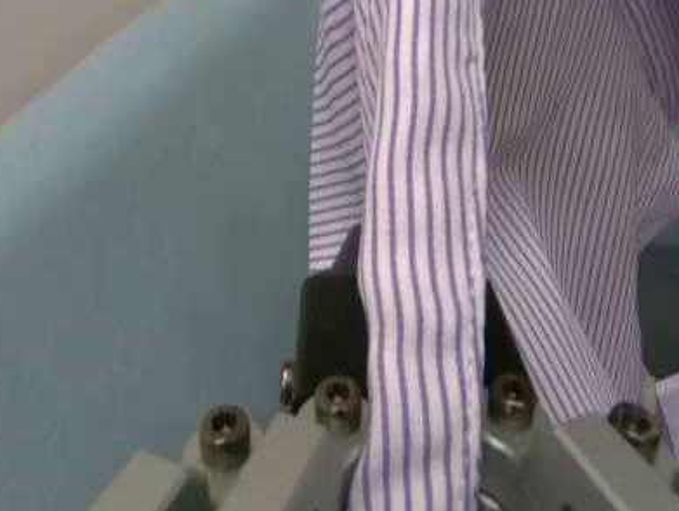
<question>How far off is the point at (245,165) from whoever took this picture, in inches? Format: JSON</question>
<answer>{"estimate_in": 23.9}</answer>
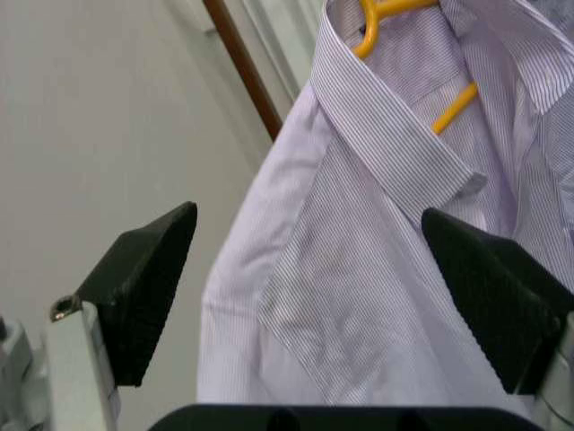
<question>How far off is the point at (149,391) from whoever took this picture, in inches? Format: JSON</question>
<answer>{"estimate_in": 18.7}</answer>
